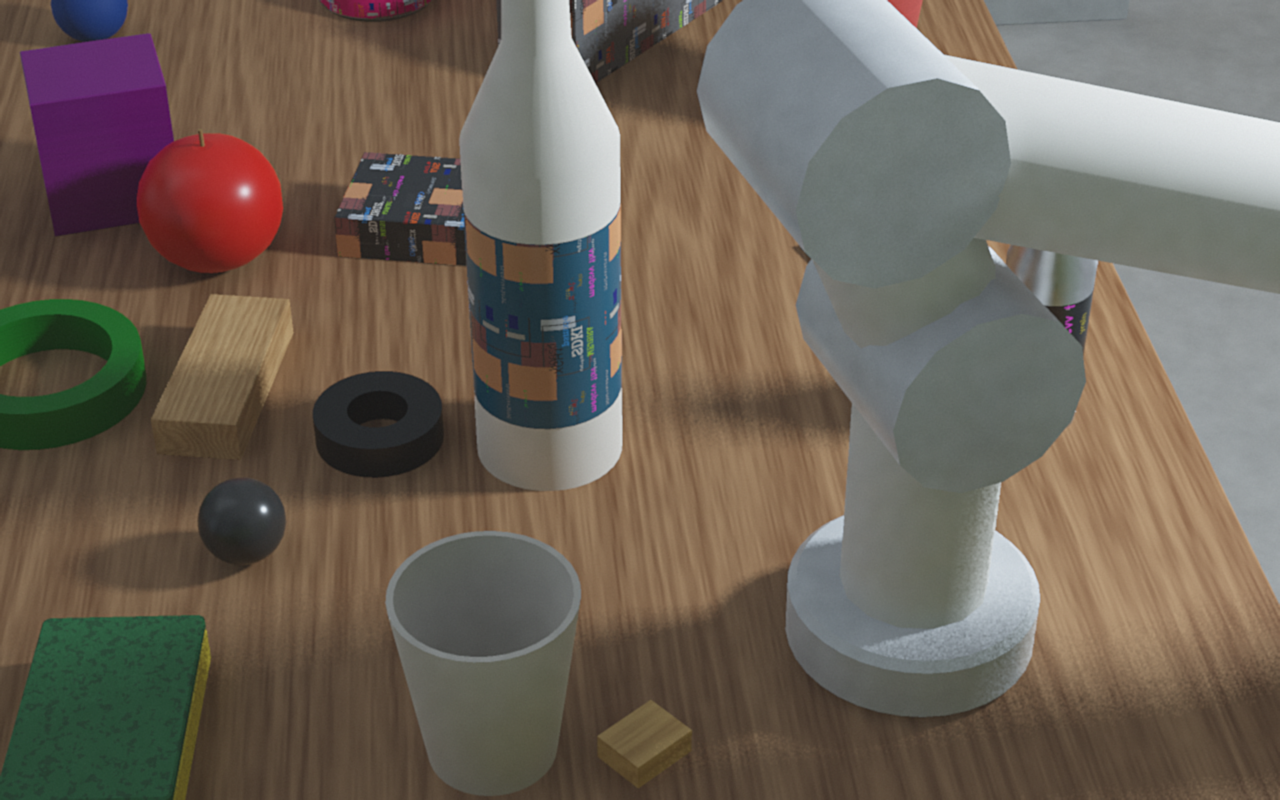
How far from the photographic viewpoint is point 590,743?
0.973m

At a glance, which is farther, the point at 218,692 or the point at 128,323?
the point at 128,323

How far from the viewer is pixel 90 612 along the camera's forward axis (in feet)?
3.420

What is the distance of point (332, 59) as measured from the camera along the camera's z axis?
1.487 m

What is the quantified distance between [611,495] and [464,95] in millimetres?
430

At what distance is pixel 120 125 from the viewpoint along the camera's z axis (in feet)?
4.193

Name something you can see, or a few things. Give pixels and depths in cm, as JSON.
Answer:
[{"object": "box", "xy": [96, 127], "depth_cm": 127.4}]

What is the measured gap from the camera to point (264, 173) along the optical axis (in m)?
1.250

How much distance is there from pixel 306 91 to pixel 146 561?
0.475 meters

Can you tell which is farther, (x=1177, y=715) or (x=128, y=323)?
(x=128, y=323)

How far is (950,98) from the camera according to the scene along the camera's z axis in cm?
79.3

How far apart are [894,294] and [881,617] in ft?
0.611

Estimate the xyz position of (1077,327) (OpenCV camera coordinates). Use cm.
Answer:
(22.4, -3.7, 111.4)

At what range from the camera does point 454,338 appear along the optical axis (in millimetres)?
1223

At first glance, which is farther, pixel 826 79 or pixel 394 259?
pixel 394 259

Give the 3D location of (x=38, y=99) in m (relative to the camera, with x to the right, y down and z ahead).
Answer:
(-0.348, -0.174, 1.258)

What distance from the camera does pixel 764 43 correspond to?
2.721ft

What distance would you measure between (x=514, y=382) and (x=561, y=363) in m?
0.027
